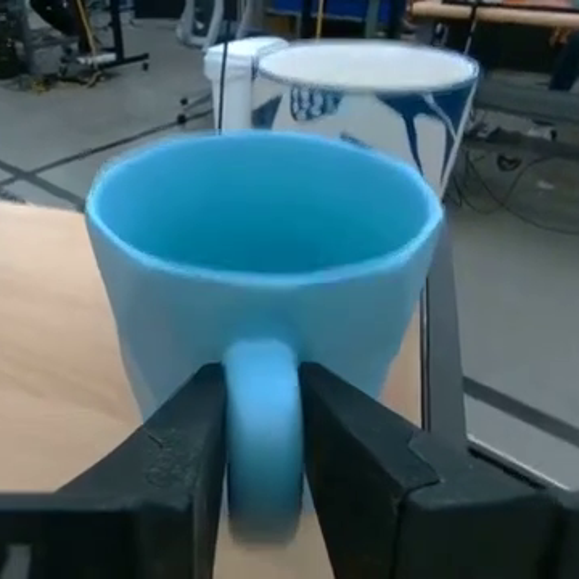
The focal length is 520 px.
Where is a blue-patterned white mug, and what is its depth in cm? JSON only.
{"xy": [375, 94], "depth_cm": 17.0}
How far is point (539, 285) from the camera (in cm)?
188.9
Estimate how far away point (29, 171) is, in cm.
281.5
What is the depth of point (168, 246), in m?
0.165
